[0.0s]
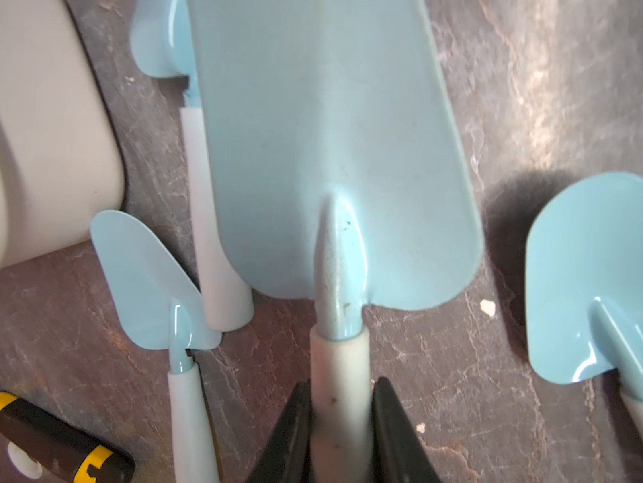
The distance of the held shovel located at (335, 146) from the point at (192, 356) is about 171 mm.
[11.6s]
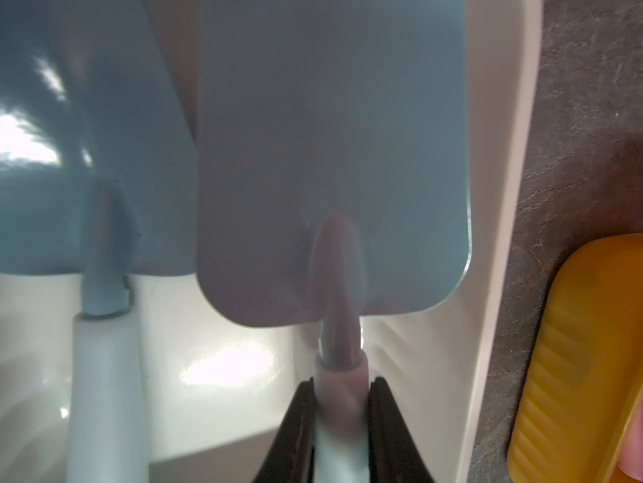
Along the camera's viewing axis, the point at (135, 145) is 96 mm out.
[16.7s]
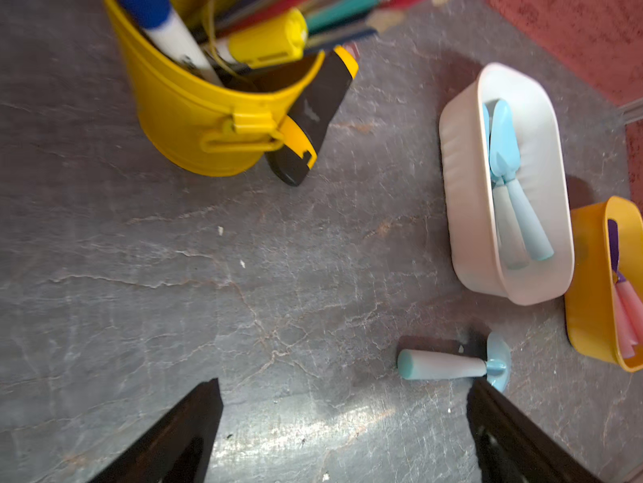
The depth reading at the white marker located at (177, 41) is 115 mm.
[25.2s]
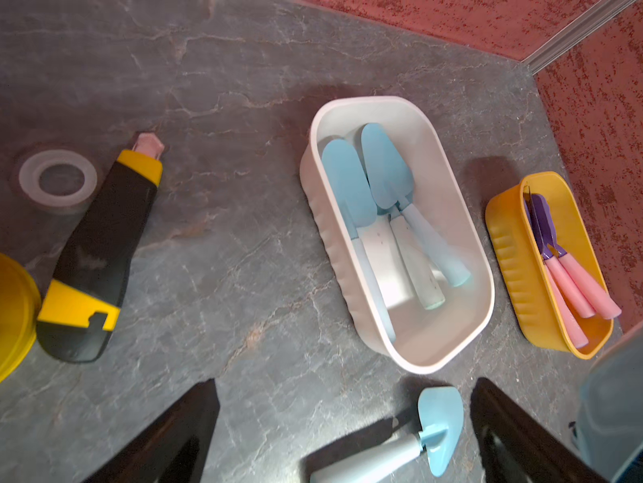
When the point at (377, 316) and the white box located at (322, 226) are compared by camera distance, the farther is the white box located at (322, 226).
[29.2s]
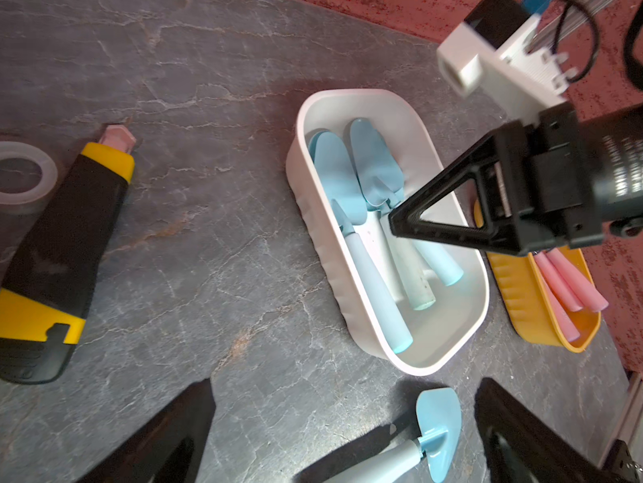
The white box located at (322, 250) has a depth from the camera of 249 mm.
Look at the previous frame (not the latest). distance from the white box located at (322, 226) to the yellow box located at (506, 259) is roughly 294 mm
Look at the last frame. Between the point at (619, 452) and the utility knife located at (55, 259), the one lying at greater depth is the point at (619, 452).
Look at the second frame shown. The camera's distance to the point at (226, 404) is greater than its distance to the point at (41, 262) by 42 mm.
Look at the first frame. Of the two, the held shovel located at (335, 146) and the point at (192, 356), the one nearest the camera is the held shovel located at (335, 146).
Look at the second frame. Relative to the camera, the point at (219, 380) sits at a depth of 132 mm.
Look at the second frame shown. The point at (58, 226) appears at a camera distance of 95 mm.
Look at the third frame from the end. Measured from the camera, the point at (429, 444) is 279 mm away.
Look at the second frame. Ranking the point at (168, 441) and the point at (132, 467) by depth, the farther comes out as the point at (168, 441).
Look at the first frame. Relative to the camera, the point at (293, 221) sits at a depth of 81 mm.
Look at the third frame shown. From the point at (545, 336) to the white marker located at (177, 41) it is 529 mm.
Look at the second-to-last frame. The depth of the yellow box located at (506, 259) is 376 mm.
